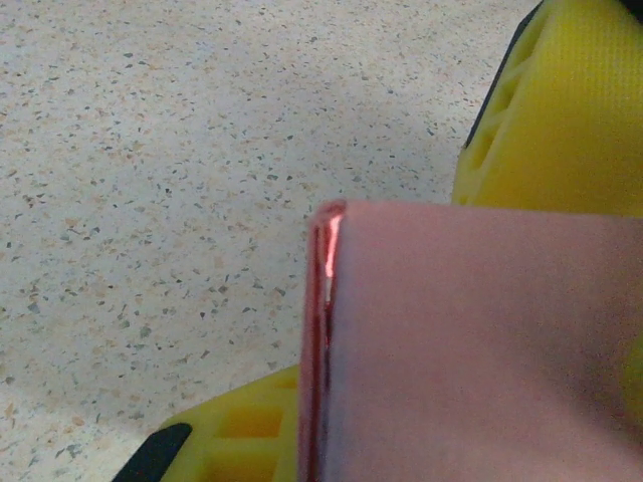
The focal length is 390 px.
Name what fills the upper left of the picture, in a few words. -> a pale speckled surface
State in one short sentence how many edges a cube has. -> A cube has twelve edges.
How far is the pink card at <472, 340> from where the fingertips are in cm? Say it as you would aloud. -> Five centimetres
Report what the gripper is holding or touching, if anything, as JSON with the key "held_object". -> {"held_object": "flat pink object with a shiny edge"}
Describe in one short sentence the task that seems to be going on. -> A flat, shiny-edged pink object is being held or moved above a speckled surface.
